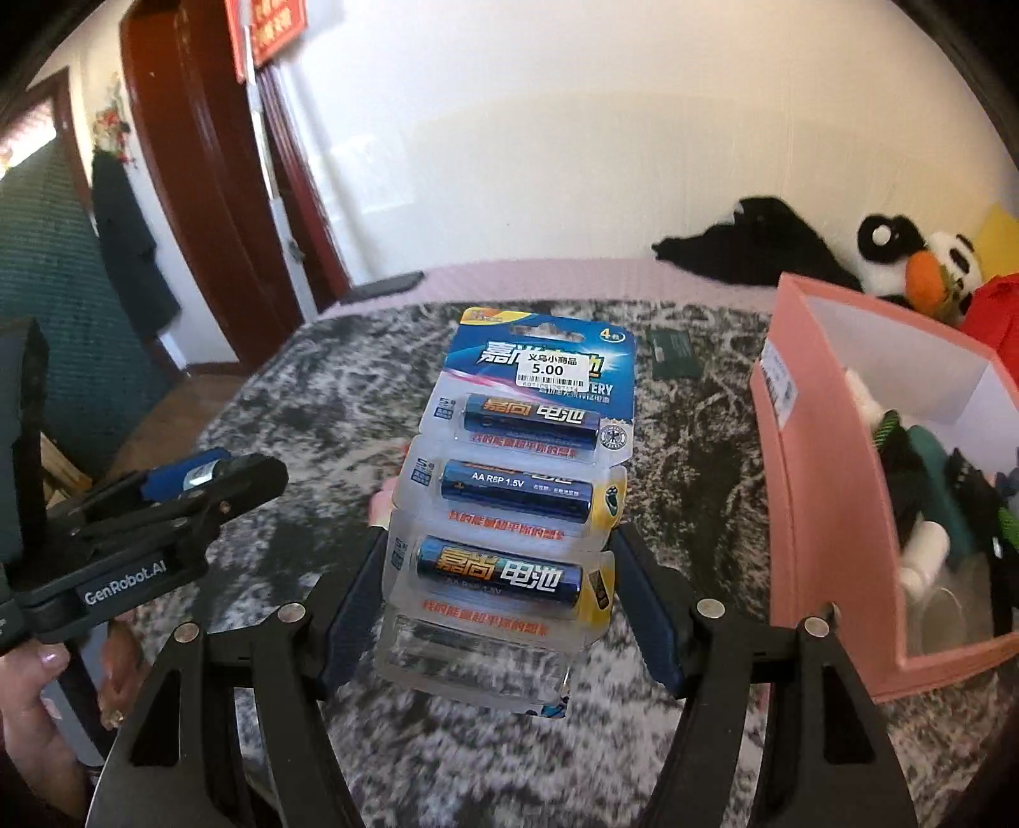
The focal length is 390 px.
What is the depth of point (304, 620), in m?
0.07
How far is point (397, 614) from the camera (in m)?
0.12
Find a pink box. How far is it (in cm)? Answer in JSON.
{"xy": [829, 510], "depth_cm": 15.7}
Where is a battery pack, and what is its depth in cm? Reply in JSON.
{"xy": [493, 487], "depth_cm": 12.4}
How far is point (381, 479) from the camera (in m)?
0.35
